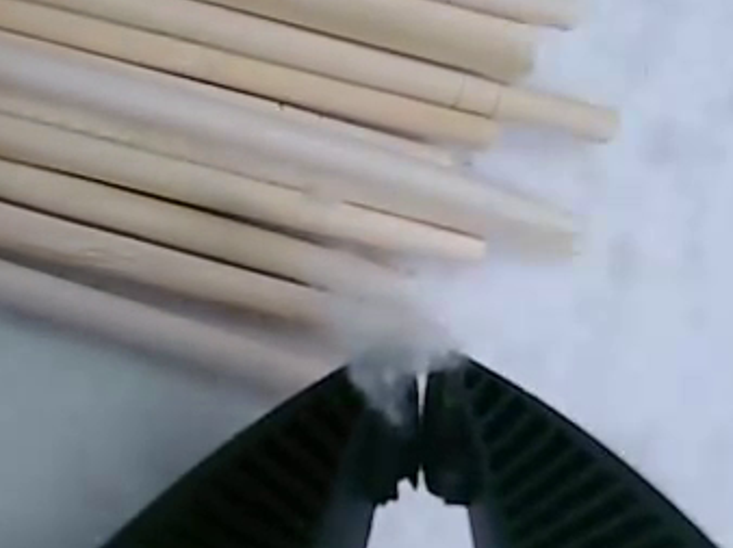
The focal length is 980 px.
**Question:** Could you tell me how far apart the wooden chopsticks seen at [146, 31] and the point at [83, 263] really are (m)?
**Answer:** 0.036

**Question:** Say how far the point at [283, 503] is from the point at [382, 245]. (in m)
**Answer:** 0.050

**Question:** What's the range from the camera to the wooden chopsticks seen at [146, 31] (m)?
**Answer:** 0.149

**Question:** The point at [653, 111] or the point at [283, 503], which one's closer?
**Answer:** point at [283, 503]

**Question:** How far off is the point at [382, 245] from whoever took this picture (m)?
**Answer:** 0.146

